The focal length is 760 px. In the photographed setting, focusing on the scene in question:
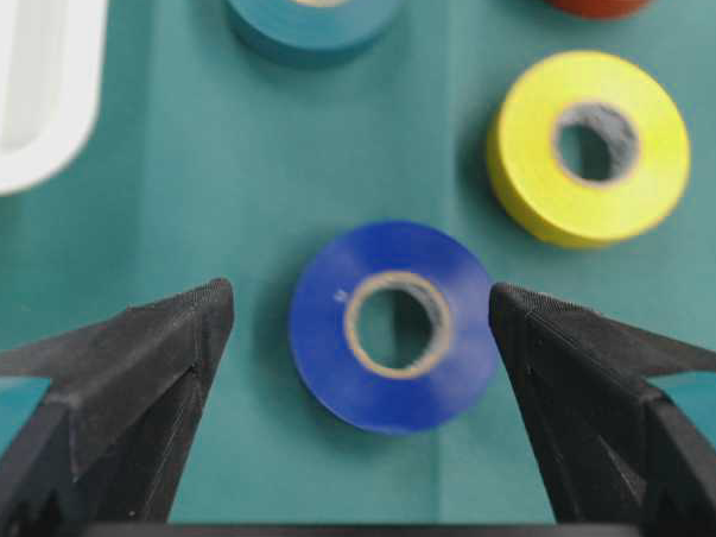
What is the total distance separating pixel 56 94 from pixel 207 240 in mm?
71

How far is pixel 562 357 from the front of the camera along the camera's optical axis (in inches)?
4.98

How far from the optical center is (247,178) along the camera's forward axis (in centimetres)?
28.2

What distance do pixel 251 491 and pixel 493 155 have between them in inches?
5.94

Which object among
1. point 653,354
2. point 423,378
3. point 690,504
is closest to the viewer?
point 690,504

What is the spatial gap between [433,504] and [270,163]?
138mm

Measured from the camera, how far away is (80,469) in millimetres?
93

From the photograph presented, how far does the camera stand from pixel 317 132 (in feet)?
0.950

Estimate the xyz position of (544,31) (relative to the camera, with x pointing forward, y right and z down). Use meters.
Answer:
(0.314, 0.077, -0.098)

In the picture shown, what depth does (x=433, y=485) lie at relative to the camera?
26.8 centimetres

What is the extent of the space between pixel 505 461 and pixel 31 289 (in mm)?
179

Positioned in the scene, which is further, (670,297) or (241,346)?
(670,297)

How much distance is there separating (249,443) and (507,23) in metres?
0.196

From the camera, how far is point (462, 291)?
0.875 ft

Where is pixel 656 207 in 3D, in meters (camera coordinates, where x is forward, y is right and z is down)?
(0.283, 0.111, -0.023)

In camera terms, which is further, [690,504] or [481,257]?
[481,257]

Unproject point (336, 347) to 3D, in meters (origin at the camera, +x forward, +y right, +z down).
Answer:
(0.256, -0.007, 0.027)

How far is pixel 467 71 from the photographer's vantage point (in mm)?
305

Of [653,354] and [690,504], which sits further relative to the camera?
[653,354]

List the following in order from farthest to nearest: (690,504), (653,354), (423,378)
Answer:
(423,378) → (653,354) → (690,504)

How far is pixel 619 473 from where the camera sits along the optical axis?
0.409 feet

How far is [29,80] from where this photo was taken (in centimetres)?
27.6

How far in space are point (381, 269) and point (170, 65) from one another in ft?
0.372
